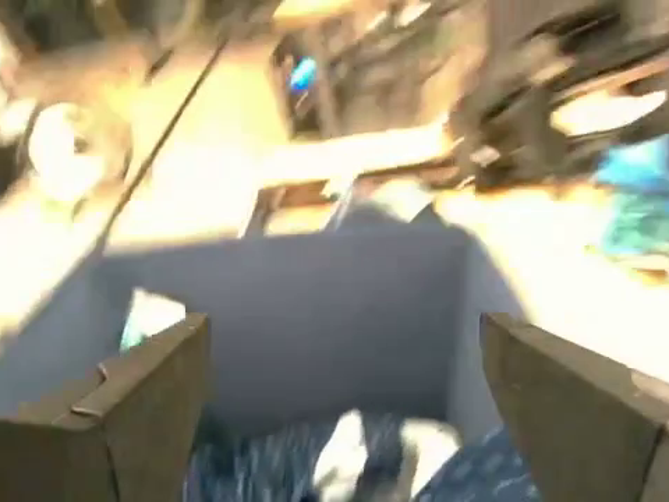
**Estimate the distance between the camera and the spot at (569, 258).
A. 54 centimeters
B. 94 centimeters
C. 31 centimeters
D. 164 centimeters**
A. 54 centimeters

**Camera distance of the spot at (276, 59)?
A. 245 centimeters
B. 464 centimeters**
A. 245 centimeters

**What's the straight distance from the spot at (411, 159) over to the spot at (569, 258)?
A. 20 centimeters
B. 30 centimeters
C. 45 centimeters**
B. 30 centimeters

**The spot at (271, 413) or the spot at (68, 215): which one is farther away from the camera?
A. the spot at (271, 413)
B. the spot at (68, 215)**
B. the spot at (68, 215)

**Depth reading at the spot at (191, 179)?
A. 131 centimeters
B. 249 centimeters**
B. 249 centimeters

**Find the depth of the spot at (264, 216).
A. 149 centimeters
B. 72 centimeters
C. 215 centimeters
D. 104 centimeters**
B. 72 centimeters

**What depth does the camera see the spot at (411, 159) at?
A. 787 centimeters
B. 74 centimeters
C. 163 centimeters
D. 358 centimeters**
B. 74 centimeters

